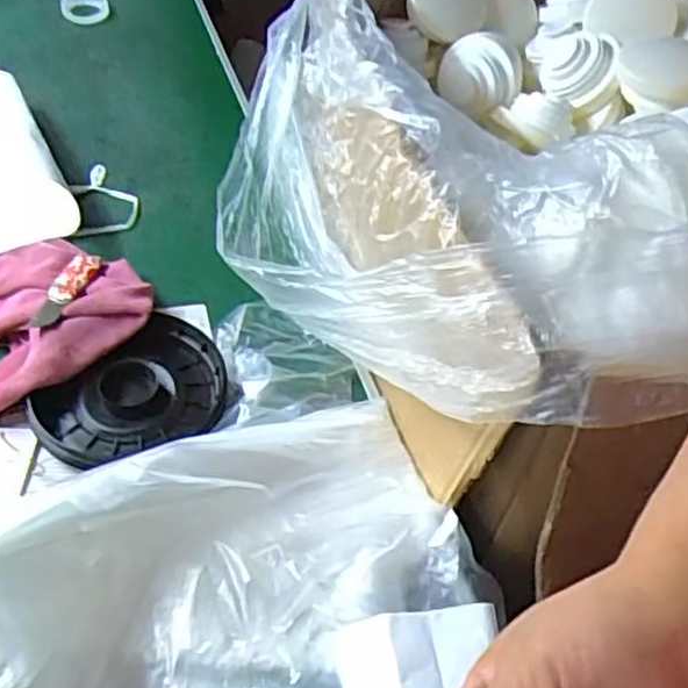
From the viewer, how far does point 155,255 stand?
0.693 metres

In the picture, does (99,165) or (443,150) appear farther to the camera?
(99,165)

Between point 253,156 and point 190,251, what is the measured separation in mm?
106

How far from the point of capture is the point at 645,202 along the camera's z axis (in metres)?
0.442

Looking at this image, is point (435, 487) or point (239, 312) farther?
point (239, 312)

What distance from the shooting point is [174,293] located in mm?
665

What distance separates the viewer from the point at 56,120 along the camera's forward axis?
796 millimetres

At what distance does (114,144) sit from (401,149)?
0.376 meters

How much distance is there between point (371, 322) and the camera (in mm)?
496

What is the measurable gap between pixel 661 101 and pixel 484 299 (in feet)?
1.302

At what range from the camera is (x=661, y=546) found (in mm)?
281

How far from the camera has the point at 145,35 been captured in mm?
957

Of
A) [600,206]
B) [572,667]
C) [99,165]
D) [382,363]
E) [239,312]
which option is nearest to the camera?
[572,667]

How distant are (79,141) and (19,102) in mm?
67

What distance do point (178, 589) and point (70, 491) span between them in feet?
0.323

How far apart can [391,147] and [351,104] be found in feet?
0.278

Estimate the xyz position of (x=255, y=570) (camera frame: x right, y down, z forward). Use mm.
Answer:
(-56, 143, 487)

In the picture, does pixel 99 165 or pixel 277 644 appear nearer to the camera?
pixel 277 644

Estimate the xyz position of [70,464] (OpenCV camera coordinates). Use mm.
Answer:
(-190, 83, 528)

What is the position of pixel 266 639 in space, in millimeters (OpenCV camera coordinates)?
(-47, 180, 470)

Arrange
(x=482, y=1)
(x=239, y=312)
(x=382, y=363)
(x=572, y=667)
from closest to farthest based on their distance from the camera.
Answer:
(x=572, y=667)
(x=382, y=363)
(x=239, y=312)
(x=482, y=1)

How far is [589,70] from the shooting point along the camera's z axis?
2.523 feet

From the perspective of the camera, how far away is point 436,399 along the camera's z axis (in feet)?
1.568
